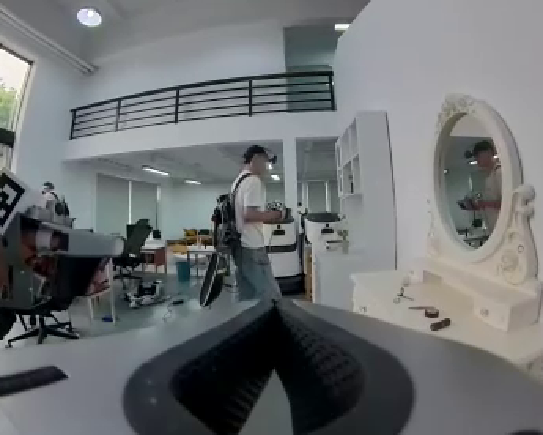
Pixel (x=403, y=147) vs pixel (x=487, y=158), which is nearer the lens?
pixel (x=487, y=158)
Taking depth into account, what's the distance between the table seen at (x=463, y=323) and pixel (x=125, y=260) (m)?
4.13
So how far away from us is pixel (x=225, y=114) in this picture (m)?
4.22
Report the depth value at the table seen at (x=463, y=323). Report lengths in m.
0.63
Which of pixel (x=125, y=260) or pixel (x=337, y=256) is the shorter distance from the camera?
pixel (x=337, y=256)
